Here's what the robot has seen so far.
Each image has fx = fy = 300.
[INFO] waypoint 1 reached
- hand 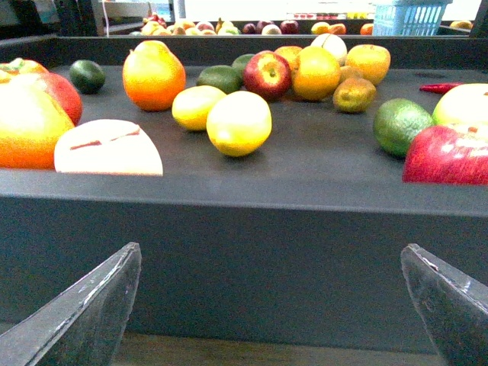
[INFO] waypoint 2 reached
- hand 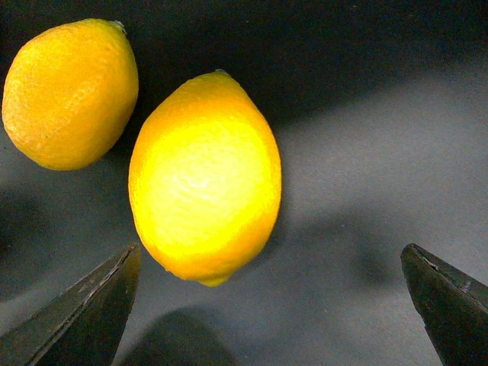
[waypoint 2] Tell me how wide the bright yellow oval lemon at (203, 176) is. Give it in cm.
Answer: 6.7 cm
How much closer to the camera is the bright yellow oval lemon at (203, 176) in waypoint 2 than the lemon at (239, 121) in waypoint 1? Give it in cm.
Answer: 21.8 cm
